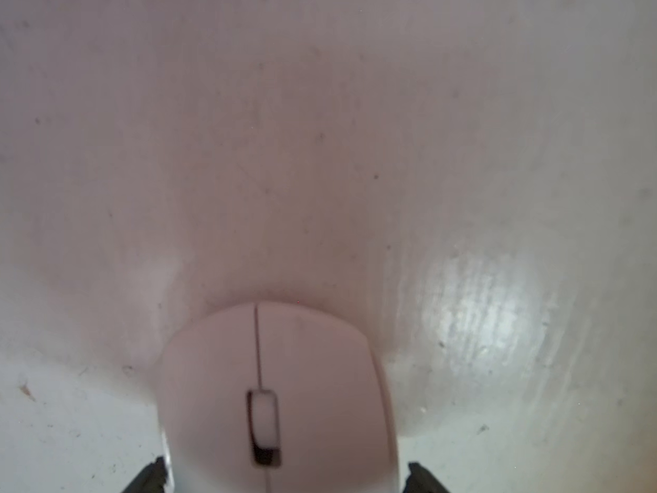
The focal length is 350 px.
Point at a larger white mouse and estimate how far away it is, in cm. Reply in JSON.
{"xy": [273, 407], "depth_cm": 7.9}
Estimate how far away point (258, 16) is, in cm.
6.1
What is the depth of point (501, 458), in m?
0.11
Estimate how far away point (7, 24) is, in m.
0.07
